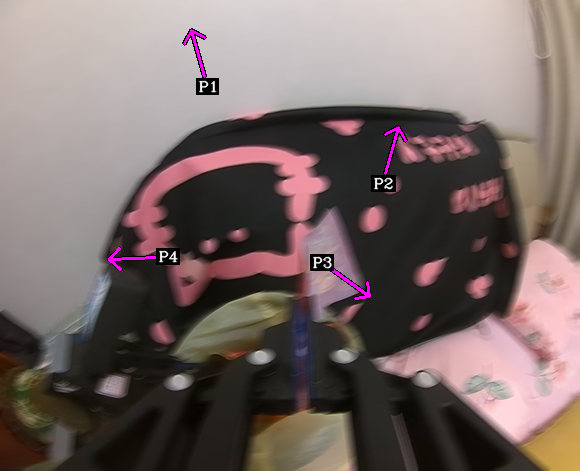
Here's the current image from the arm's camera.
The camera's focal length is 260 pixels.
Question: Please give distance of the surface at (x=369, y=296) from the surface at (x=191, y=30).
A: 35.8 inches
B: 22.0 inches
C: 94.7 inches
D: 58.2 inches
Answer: B

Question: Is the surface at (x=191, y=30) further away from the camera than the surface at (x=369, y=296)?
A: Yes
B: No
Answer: B

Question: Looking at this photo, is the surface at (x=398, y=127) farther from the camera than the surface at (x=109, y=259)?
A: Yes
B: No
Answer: A

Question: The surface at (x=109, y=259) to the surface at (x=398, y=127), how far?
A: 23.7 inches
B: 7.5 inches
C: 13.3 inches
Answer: A

